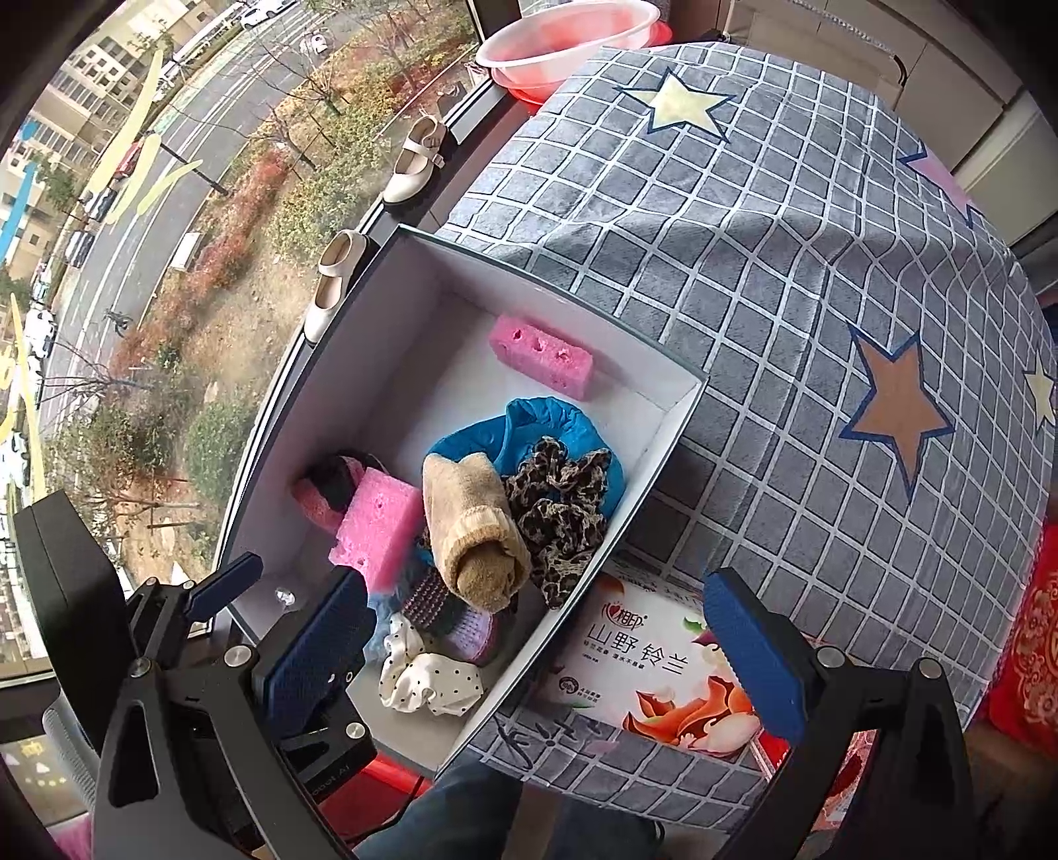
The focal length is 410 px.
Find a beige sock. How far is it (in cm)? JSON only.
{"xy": [473, 529], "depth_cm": 18.1}
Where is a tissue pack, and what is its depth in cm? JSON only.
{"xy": [654, 674], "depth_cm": 20.2}
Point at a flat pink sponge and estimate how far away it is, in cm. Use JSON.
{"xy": [376, 525], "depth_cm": 23.0}
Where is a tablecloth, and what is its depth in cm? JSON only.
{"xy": [793, 278], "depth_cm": 26.7}
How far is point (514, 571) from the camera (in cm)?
19.7
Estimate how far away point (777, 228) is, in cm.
24.8
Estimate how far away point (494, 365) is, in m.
0.29
